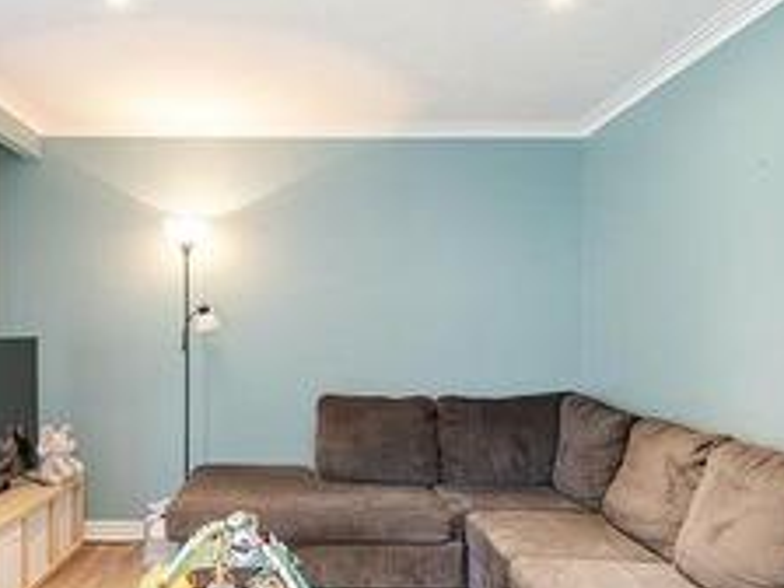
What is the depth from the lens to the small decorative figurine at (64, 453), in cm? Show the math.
Edge pixels: (60, 423), (60, 483)
Actual size across the view ≈ 34.6 cm
Apparent size = 483 - 423 = 60 px
Focal length ≈ 700 px
Depth = focal length · actual size / apparent size = 700 · 34.6 / 60 = 403.7 cm
